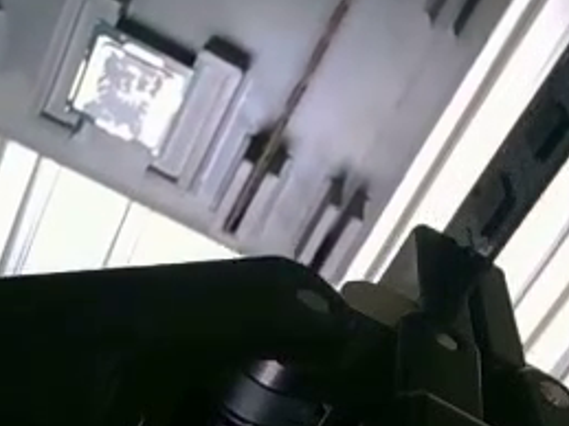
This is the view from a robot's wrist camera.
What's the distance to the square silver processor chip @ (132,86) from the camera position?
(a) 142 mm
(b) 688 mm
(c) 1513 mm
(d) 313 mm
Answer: d
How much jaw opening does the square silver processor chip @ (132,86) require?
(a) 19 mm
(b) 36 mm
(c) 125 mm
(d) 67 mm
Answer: b
